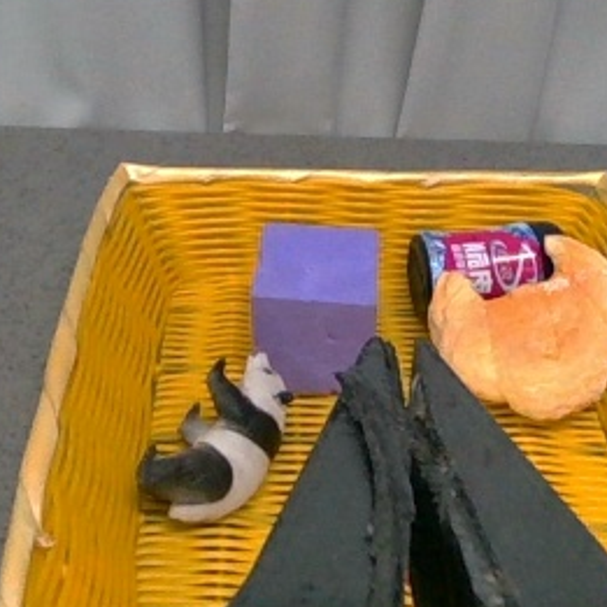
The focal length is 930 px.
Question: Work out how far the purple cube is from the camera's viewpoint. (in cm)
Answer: 42.7

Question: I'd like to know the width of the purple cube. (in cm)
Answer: 5.5

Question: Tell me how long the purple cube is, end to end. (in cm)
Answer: 7.8

